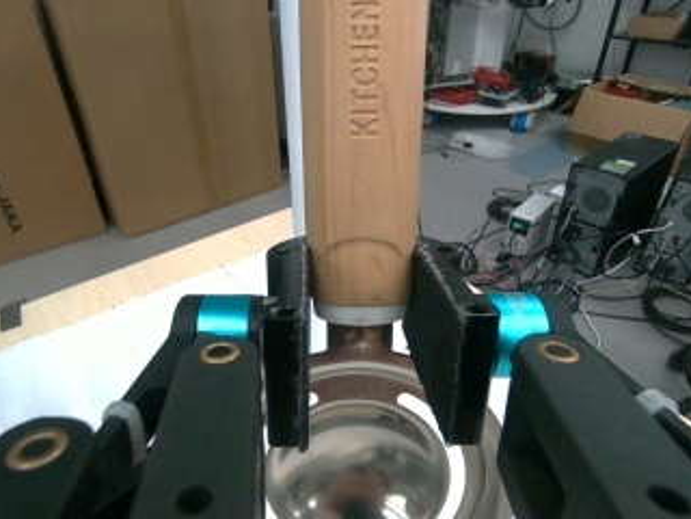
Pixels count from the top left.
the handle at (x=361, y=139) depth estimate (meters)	0.09
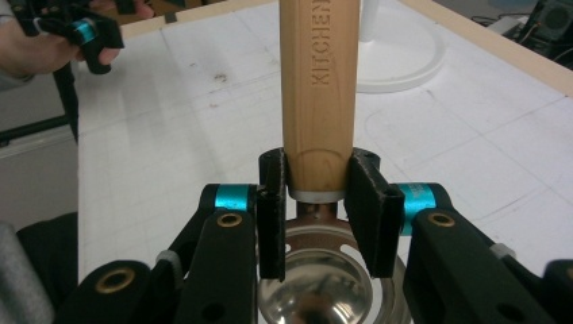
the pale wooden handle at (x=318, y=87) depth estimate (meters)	0.09
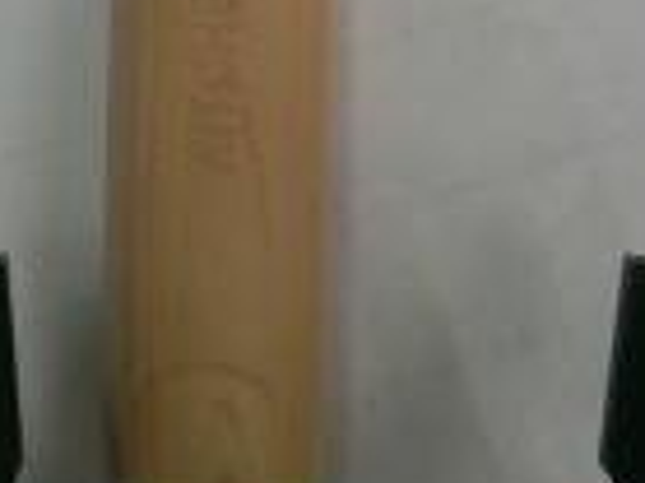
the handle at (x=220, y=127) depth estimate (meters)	0.10
